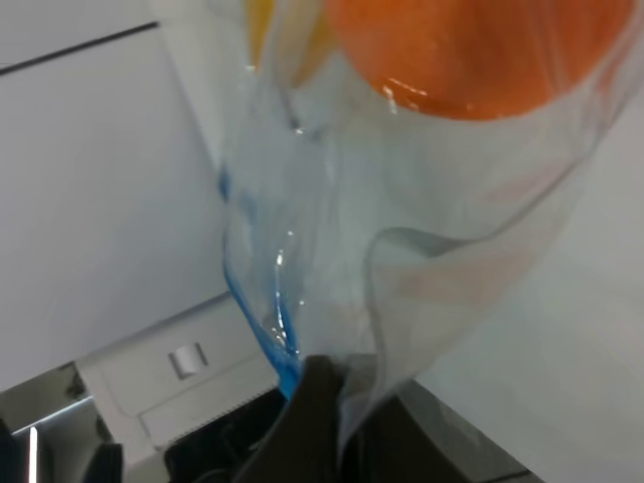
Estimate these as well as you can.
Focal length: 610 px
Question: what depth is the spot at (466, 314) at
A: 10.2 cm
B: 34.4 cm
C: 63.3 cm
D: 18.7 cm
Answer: B

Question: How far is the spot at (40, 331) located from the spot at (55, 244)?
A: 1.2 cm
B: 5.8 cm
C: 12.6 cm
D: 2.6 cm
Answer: C

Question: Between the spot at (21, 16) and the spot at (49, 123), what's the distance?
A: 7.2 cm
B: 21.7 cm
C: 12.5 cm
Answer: C

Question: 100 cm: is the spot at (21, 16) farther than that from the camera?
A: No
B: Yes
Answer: A

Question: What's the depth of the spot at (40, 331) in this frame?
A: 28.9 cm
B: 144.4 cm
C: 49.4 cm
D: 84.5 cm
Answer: D

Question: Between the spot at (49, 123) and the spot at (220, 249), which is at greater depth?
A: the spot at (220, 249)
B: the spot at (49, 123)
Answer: A

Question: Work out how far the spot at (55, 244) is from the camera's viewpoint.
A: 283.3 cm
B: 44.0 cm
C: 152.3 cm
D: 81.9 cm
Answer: D

